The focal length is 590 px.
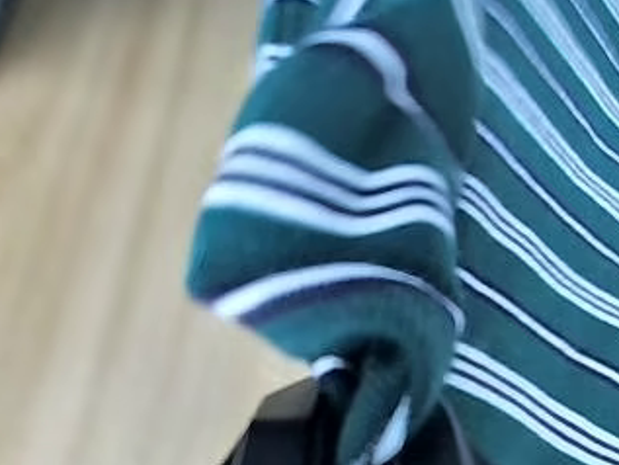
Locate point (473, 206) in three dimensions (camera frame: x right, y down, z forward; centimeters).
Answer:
(4.7, -0.7, 17.5)

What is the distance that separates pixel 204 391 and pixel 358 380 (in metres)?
0.087

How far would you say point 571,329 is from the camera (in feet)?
0.563

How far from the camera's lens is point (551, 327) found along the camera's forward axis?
0.169 meters

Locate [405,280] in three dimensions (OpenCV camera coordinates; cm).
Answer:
(1.2, 0.6, 7.2)

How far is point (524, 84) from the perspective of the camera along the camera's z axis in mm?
211

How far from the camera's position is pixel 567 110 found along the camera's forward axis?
216 millimetres

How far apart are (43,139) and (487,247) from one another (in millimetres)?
128

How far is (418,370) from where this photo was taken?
0.220 ft

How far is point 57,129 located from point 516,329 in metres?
0.140

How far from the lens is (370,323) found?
6.9 centimetres

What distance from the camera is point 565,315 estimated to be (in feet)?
0.569

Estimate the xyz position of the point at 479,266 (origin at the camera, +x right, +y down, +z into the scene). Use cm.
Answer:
(4.7, 1.0, 16.7)

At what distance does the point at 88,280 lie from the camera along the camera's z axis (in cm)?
15.4

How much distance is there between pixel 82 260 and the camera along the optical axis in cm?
15.7
